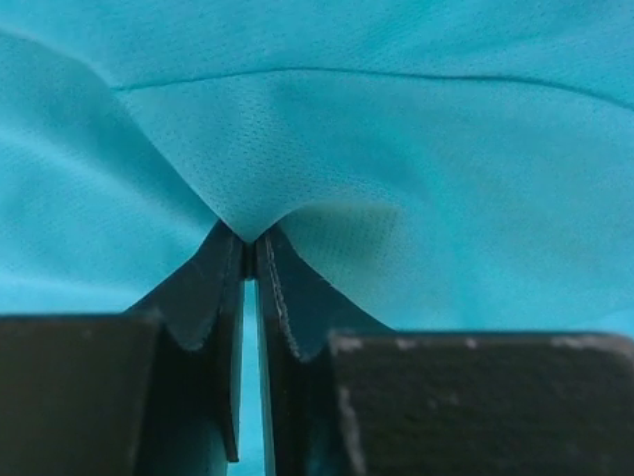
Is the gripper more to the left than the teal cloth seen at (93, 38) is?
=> No.
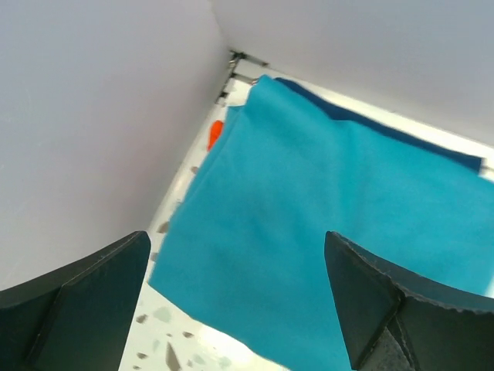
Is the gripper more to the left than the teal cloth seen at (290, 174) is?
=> Yes.
